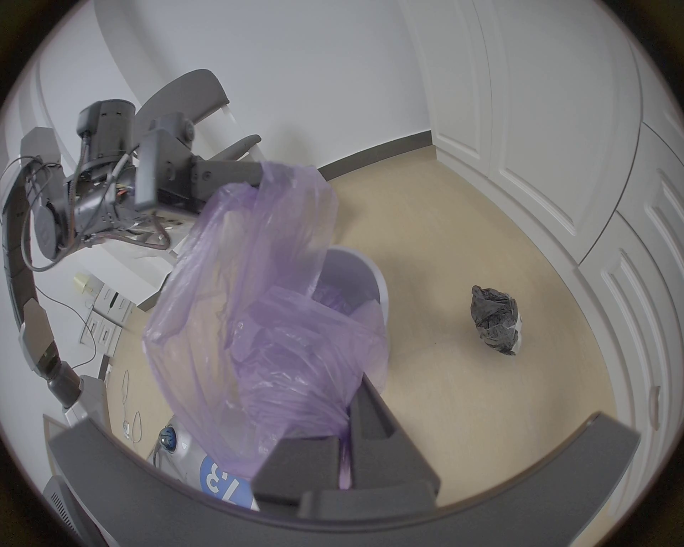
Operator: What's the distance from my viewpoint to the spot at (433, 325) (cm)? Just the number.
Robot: 39.8
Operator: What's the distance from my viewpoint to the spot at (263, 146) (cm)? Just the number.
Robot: 80.5
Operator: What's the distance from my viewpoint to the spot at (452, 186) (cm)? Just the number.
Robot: 63.7
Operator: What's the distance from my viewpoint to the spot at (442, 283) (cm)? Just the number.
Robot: 44.7
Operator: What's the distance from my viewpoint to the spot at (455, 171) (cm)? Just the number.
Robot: 67.7
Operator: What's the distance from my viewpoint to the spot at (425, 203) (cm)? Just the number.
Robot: 63.4
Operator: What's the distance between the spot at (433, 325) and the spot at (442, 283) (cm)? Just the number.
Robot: 11.7
